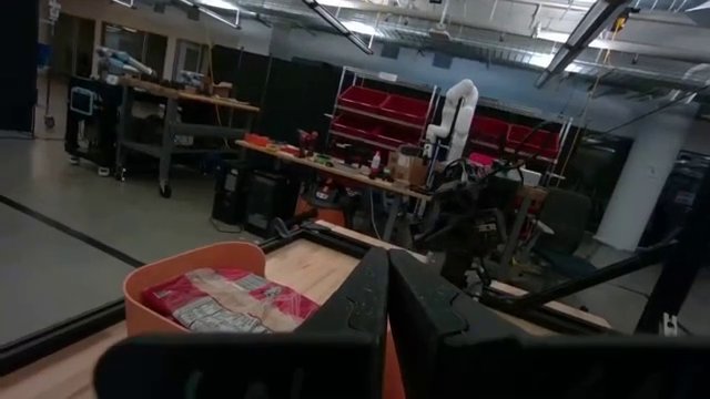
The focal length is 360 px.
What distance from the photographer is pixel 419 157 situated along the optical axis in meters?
2.995

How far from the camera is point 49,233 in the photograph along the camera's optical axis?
233.1 cm

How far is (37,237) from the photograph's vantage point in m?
2.233

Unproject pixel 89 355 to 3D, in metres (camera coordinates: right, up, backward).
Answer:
(-0.285, -0.162, -0.377)

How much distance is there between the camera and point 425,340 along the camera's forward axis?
2.62 inches

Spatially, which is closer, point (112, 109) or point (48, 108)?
point (112, 109)

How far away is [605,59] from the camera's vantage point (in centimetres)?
386.5

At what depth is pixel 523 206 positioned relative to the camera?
7.820ft

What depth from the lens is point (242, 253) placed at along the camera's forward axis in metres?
0.447

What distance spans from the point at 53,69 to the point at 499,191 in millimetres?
5956

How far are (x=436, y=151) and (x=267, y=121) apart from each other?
2.399 m

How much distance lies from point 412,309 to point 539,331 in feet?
2.431

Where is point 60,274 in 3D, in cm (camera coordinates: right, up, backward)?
(-163.2, -39.2, -195.1)

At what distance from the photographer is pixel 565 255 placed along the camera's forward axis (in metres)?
2.886

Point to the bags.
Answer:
[227, 299]

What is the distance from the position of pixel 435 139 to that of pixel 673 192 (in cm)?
333.9

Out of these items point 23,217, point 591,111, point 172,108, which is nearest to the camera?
point 23,217

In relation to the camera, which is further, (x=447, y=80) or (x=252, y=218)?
(x=447, y=80)
